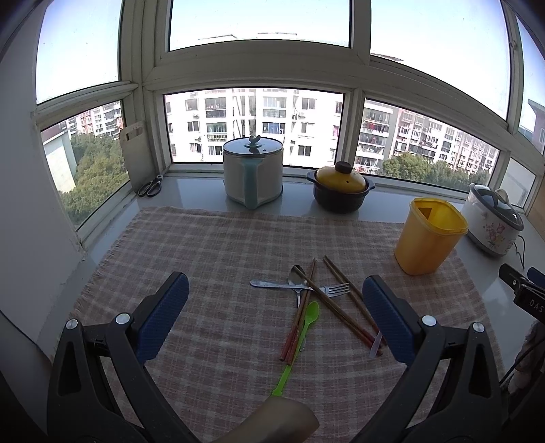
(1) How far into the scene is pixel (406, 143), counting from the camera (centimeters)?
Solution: Roughly 63.4 centimeters.
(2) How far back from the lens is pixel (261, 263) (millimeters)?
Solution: Roughly 414 millimeters.
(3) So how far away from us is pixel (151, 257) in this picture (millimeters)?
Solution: Roughly 405 millimeters.
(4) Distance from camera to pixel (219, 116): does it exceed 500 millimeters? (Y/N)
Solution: Y.
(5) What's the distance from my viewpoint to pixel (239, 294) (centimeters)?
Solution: Roughly 35.3 centimeters.
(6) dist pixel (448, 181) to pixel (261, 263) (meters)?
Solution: Roughly 0.892 meters.
